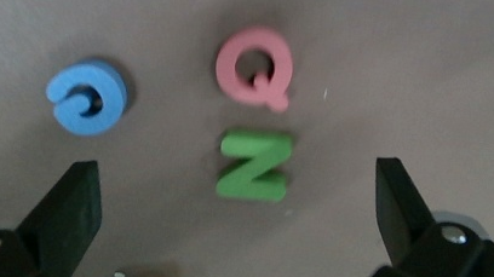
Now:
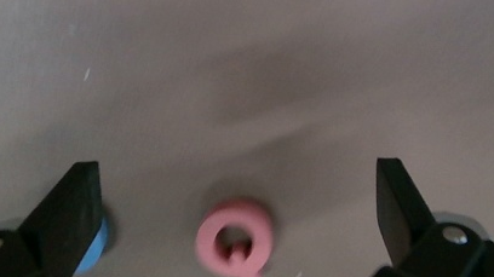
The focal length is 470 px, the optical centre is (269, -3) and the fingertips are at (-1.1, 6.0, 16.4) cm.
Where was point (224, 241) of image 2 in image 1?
[246, 72]
